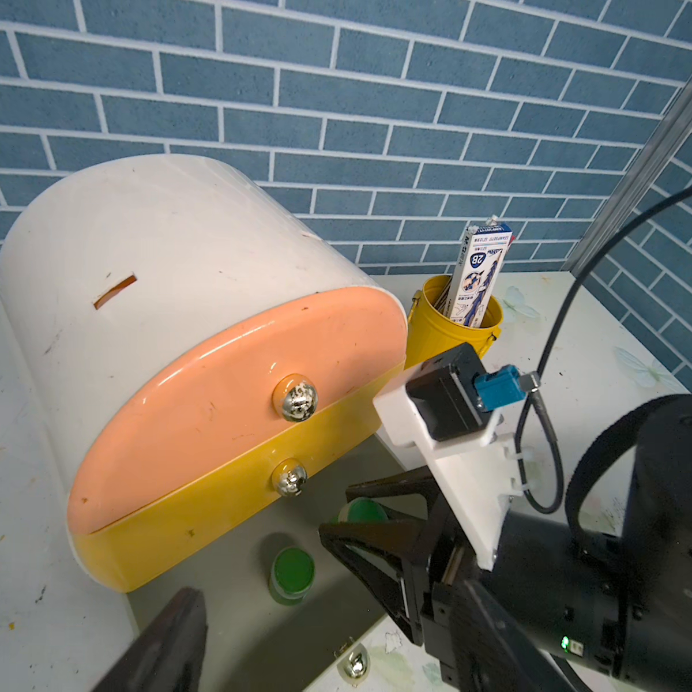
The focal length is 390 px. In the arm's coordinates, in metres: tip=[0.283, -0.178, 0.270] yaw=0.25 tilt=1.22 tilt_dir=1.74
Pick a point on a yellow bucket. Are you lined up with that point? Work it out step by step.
Yellow bucket: pixel (435, 333)
Spot straight below the gripper: below the image
Error right in the image ≈ 0.162 m
Error up in the image ≈ 0.306 m
Image right, in the arm's axes = (cos(yaw), sin(yaw)) = (cos(0.25), sin(0.25)) = (0.969, 0.247)
Image up, in the arm's axes = (-sin(yaw), cos(yaw)) = (-0.247, 0.969)
Move = error right × image right + error up × image up = 0.162 × (0.969, 0.247) + 0.306 × (-0.247, 0.969) = (0.081, 0.337) m
Target = tip + move = (0.283, -0.178) + (0.081, 0.337) = (0.364, 0.159) m
Distance to move = √(0.081² + 0.337²) = 0.347 m
Lined up (within 0.02 m)? 0.347 ≥ 0.02, so no
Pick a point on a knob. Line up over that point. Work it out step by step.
Knob: pixel (293, 395)
Spot straight below the gripper: below the image
Error right in the image ≈ -0.008 m
Error up in the image ≈ 0.096 m
Image right, in the arm's axes = (cos(yaw), sin(yaw)) = (cos(0.25), sin(0.25)) = (0.969, 0.247)
Image up, in the arm's axes = (-sin(yaw), cos(yaw)) = (-0.247, 0.969)
Move = error right × image right + error up × image up = -0.008 × (0.969, 0.247) + 0.096 × (-0.247, 0.969) = (-0.031, 0.091) m
Target = tip + move = (0.283, -0.178) + (-0.031, 0.091) = (0.252, -0.087) m
Distance to move = √((-0.031)² + 0.091²) = 0.096 m
Already lined up (within 0.02 m)? 0.096 ≥ 0.02, so no
